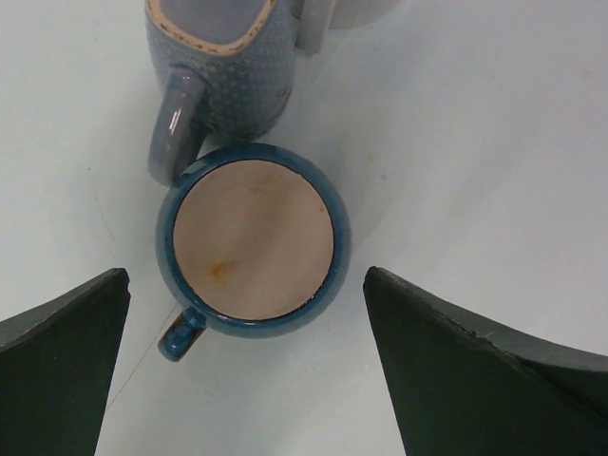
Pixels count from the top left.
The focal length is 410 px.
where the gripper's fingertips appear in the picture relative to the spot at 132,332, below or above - above
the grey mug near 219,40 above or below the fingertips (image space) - above
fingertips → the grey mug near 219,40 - 0.082 m
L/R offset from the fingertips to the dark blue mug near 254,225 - 0.003 m to the right
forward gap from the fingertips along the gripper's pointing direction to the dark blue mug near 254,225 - 0.020 m
